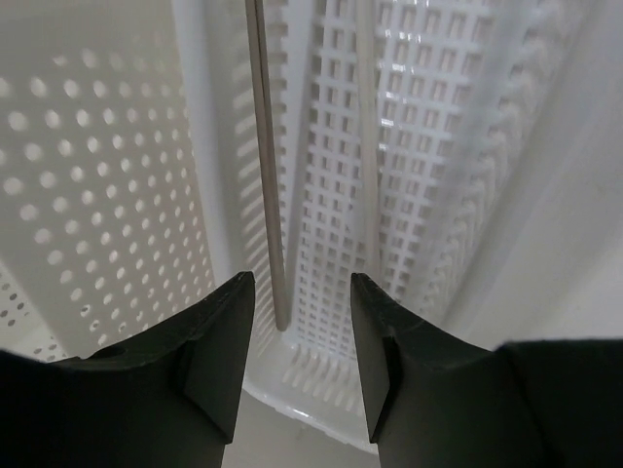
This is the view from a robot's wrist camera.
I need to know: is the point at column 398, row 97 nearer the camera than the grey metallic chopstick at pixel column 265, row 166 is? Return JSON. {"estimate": true}
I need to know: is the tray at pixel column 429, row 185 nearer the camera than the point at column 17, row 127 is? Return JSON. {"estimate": false}
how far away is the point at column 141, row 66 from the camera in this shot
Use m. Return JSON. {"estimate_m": 0.132}
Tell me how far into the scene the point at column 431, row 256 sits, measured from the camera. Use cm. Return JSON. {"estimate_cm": 16.6}
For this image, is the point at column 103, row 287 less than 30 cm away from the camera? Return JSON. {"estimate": true}
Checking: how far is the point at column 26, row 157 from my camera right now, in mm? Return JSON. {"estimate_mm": 107}
